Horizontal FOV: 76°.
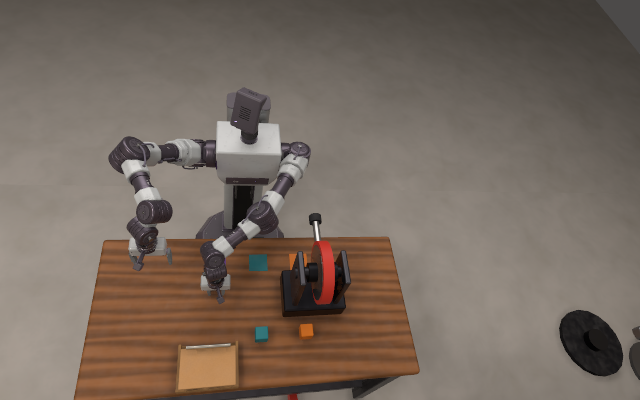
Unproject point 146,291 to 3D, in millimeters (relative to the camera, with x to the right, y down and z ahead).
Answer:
(-700, 369, 1659)

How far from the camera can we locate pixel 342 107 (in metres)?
3.651

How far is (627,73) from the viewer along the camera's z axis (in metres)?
4.932

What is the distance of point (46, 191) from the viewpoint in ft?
8.775

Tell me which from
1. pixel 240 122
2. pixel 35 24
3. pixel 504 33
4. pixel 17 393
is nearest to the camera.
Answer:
pixel 240 122

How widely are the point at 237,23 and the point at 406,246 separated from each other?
2724 millimetres

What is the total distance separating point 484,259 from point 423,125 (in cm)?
133.7

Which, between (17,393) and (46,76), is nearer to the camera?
(17,393)

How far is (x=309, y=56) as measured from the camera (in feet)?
12.982

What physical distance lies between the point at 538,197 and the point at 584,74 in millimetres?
2225

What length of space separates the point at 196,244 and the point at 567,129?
12.756ft

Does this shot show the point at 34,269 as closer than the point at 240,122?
No

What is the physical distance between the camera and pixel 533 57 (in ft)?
15.501

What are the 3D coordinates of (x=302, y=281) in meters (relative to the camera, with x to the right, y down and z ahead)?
(-0.063, 0.295, 1.489)

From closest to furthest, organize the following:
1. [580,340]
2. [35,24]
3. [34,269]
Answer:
1. [34,269]
2. [580,340]
3. [35,24]

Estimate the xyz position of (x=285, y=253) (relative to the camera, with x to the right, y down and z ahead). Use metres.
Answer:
(-0.157, 0.243, 1.870)

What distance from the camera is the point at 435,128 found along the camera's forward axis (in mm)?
3733

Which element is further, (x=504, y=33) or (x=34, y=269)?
(x=504, y=33)

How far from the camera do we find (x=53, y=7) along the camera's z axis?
3.649 meters

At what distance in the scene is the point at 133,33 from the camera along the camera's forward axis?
3662 mm

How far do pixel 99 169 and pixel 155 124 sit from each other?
1.795 feet

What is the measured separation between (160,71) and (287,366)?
2821 millimetres

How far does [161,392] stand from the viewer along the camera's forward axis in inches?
58.05
